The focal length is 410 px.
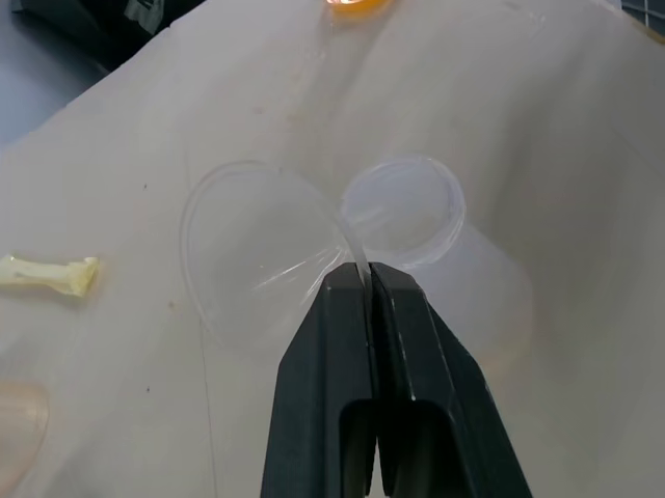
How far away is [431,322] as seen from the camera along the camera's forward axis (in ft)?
0.228

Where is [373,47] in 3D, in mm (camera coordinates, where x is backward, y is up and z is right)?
(-431, 214, 44)

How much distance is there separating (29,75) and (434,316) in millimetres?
1224

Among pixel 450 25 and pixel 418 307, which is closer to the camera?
pixel 418 307

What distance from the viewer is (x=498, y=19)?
0.366m

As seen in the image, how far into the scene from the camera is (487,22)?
0.370 m

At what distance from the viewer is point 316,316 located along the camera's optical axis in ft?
0.238

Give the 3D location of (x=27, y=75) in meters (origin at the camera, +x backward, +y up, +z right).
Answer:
(-0.953, 0.410, -0.712)

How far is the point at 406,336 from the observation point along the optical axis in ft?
0.217

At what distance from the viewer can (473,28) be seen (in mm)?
375

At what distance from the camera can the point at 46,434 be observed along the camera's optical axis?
1.314 ft

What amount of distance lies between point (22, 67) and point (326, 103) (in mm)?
933

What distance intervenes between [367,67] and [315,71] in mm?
70

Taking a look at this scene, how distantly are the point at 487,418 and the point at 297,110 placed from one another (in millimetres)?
421

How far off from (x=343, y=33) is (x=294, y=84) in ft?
0.270

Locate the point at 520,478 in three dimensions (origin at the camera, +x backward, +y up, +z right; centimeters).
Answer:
(-5.4, -3.1, 2.5)

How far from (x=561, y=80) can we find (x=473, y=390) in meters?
0.321

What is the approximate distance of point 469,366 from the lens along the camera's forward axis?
65 mm

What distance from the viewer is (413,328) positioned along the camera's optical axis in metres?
0.068
